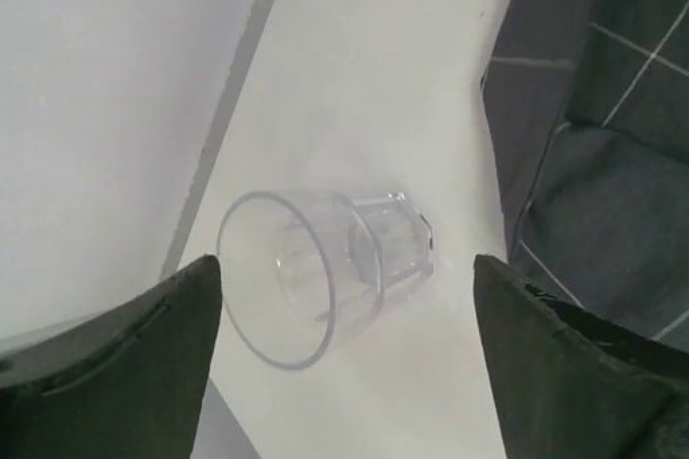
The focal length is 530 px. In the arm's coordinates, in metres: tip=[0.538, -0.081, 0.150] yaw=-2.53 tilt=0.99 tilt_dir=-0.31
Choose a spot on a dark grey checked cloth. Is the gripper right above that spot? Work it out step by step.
Dark grey checked cloth: pixel (633, 82)
Where the gripper would land: (527, 215)
Offset right in the picture ≈ 0.037 m
Offset up in the picture ≈ 0.057 m
Picture right, in the arm's axes = (cos(yaw), sin(yaw)) = (cos(-2.53), sin(-2.53)) = (-0.819, -0.574)
Picture up, in the arm's axes = (-sin(yaw), cos(yaw)) = (0.574, -0.819)
Move = offset right * picture right + offset up * picture up = 0.037 * (-0.819, -0.574) + 0.057 * (0.574, -0.819) = (0.002, -0.068) m
Goal = tip + move = (0.538, -0.081) + (0.002, -0.068) = (0.540, -0.149) m
Distance to move = sqrt(0.002^2 + (-0.068)^2) = 0.068 m
Lined up (within 0.02 m)? 0.068 >= 0.02, so no
